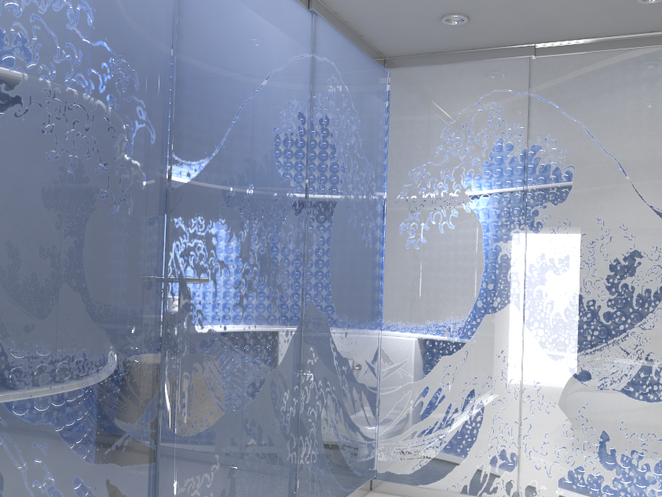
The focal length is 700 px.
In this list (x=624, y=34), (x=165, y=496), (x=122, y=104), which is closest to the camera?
(x=122, y=104)

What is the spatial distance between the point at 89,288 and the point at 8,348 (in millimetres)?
338

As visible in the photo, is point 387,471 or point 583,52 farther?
point 387,471

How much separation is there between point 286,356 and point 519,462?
64.5 inches

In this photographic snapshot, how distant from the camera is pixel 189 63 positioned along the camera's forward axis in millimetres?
2638

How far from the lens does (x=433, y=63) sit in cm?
433

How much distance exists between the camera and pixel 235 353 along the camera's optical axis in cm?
295

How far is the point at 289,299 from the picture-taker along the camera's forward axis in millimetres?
3385

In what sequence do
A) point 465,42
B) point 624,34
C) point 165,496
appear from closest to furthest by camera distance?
point 165,496
point 624,34
point 465,42

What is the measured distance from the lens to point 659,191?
3776 millimetres

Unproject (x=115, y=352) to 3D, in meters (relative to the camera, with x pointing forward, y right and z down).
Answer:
(2.33, -0.71, 0.35)

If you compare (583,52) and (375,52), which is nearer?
(583,52)

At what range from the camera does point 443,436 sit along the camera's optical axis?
418cm

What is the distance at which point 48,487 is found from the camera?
6.81 ft

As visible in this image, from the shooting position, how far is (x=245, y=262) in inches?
119

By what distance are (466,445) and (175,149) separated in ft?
8.47

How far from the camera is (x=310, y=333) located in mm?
3546

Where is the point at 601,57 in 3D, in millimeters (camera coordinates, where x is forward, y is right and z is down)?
(3941, 1536, -1085)

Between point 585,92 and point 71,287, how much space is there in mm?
3066

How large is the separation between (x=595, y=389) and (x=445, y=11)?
223 cm

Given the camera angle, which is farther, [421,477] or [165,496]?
[421,477]

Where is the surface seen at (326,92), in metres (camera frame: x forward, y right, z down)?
(3.67, -0.02, -0.82)

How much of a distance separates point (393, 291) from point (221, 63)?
6.61 ft
